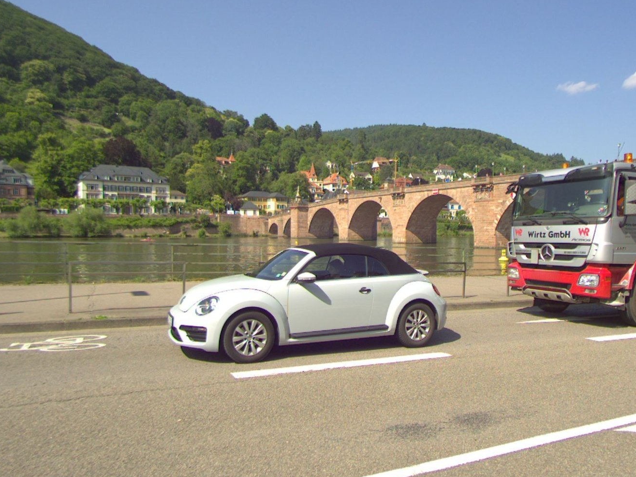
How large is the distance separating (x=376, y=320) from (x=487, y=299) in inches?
227

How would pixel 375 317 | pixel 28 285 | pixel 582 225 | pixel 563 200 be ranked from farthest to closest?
pixel 28 285
pixel 563 200
pixel 582 225
pixel 375 317

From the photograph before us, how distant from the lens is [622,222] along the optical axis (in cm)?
878

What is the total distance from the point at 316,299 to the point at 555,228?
5.70 meters

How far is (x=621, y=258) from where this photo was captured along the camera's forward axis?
8.67 metres

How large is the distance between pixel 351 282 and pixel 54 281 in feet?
30.8

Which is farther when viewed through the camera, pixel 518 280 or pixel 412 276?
pixel 518 280

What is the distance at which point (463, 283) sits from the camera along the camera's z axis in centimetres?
1466

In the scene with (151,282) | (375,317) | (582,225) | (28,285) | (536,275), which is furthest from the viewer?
(151,282)

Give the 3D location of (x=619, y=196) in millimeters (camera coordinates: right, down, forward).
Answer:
(5903, -800, 9083)

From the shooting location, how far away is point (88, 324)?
812 centimetres

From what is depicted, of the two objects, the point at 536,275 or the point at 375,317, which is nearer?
the point at 375,317

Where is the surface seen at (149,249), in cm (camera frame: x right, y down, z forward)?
(-471, 32, 1358)

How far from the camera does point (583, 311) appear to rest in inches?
413

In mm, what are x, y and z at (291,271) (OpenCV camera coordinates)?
(-351, 430, 6419)

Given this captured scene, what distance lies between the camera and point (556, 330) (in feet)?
27.0

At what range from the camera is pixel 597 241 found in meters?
8.57

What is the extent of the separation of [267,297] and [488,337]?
12.4 ft

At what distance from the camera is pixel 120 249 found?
13.2 m

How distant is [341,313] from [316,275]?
67cm

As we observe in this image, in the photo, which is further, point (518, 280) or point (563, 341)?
point (518, 280)

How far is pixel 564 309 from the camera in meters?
10.7

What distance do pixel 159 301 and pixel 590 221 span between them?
8.48 m
